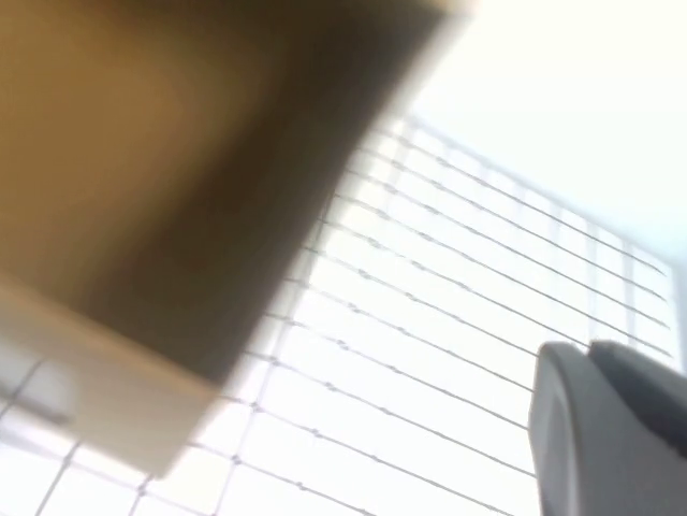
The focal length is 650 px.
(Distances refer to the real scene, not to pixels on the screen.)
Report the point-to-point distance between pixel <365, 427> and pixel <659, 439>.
16.5 inches
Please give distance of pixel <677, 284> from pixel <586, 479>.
30.9 inches
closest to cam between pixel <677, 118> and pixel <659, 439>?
pixel <659, 439>
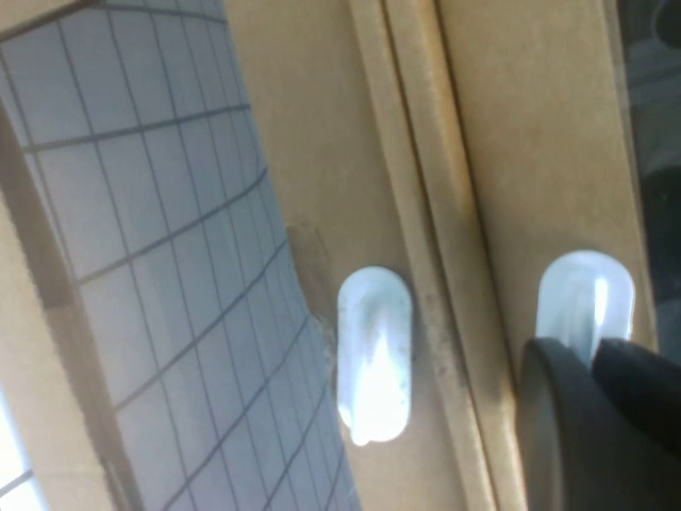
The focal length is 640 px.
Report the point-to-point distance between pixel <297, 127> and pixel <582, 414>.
3.3 inches
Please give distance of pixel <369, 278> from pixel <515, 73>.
2.0 inches
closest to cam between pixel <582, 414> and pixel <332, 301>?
pixel <582, 414>
